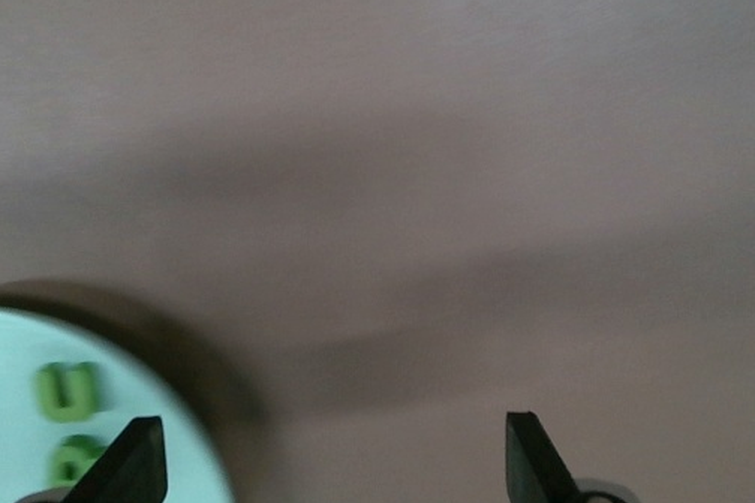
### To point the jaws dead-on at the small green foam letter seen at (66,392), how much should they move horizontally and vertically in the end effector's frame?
left by 11.6 centimetres, down by 2.4 centimetres

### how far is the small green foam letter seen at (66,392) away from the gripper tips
14.0 centimetres

